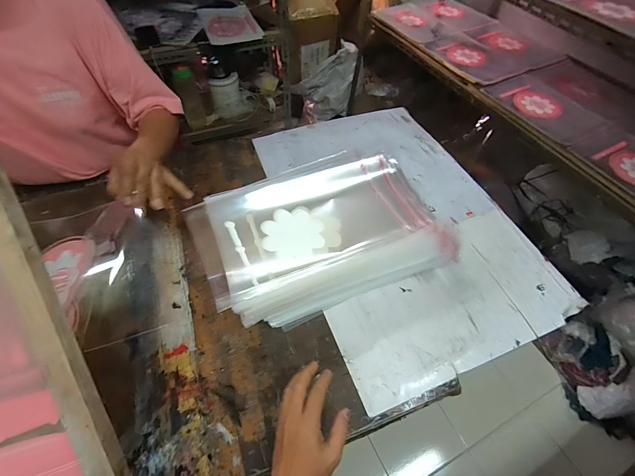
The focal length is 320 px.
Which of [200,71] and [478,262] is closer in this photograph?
[478,262]

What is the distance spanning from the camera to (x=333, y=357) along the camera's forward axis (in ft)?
1.774

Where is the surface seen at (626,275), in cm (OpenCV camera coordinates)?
(136.6, 16.8, 141.5)

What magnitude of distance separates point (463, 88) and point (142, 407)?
4.763 ft

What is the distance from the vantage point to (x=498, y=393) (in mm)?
1268

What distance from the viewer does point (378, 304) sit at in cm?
58.7

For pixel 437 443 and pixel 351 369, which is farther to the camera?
pixel 437 443

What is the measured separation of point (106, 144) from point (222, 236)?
413mm

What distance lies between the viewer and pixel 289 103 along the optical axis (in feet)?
5.386

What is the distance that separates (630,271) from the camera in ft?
4.633

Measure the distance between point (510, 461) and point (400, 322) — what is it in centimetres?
102.4

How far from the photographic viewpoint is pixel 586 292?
143.5cm

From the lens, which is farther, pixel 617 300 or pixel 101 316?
pixel 617 300

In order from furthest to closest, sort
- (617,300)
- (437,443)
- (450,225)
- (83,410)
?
1. (617,300)
2. (437,443)
3. (450,225)
4. (83,410)

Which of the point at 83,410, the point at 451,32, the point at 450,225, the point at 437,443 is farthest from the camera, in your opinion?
the point at 451,32

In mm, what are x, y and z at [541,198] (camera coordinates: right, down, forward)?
(1097, -195, 1567)

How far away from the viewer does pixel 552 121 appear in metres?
1.184

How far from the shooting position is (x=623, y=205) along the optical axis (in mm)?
934

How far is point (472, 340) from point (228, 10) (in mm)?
1671

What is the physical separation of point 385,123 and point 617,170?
0.740 meters

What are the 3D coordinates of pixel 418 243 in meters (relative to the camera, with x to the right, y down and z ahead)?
(0.184, 0.011, 0.584)

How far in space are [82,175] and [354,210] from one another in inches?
26.25

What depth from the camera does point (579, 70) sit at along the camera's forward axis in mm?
1378
